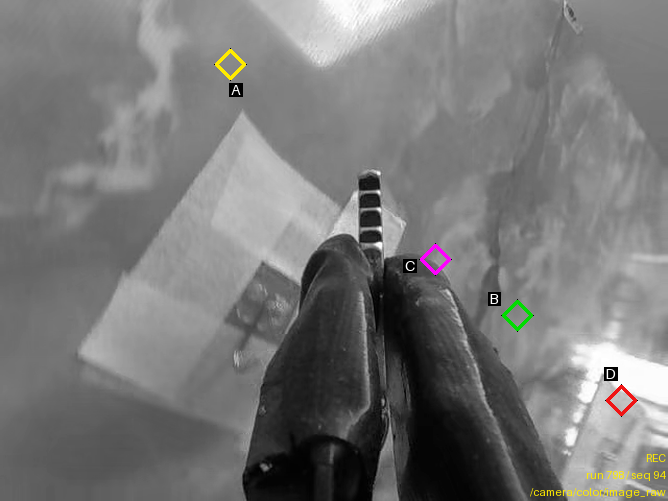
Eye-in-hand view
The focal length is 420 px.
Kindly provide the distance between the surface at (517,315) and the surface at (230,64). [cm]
19.5 centimetres
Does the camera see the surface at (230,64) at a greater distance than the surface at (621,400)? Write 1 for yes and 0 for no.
0
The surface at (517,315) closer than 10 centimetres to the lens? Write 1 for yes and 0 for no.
0
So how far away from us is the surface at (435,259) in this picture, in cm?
19.2 centimetres
